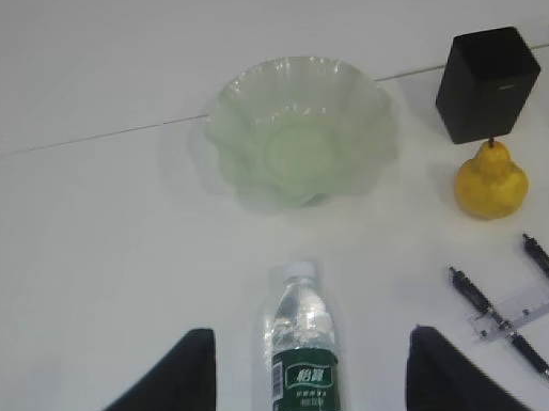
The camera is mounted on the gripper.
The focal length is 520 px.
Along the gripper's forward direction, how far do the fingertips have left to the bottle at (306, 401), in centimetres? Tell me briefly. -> 26.0 cm or so.
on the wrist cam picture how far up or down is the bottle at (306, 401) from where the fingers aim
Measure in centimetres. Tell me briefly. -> 22.4 cm down relative to the gripper axis.
